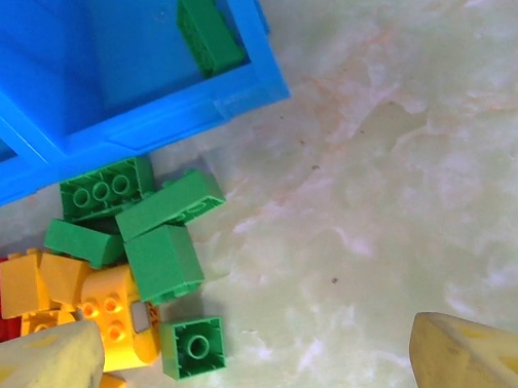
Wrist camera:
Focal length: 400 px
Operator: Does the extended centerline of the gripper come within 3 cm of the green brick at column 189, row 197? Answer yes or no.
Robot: no
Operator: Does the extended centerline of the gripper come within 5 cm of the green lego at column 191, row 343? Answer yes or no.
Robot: no
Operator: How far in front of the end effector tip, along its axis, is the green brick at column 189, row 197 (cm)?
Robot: roughly 14.9 cm
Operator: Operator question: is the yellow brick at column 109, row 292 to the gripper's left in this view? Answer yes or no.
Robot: yes
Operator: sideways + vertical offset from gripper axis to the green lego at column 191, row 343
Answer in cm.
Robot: left by 3.7 cm / down by 12.4 cm
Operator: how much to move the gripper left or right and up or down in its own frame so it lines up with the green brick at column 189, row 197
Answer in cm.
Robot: left by 3.8 cm / down by 4.0 cm
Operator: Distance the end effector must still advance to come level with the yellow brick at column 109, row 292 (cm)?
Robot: roughly 12.2 cm
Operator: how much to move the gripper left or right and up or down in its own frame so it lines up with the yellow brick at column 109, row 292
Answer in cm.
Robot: left by 8.6 cm / down by 9.1 cm
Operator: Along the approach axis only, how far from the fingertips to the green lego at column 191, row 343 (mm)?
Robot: roughly 113 mm
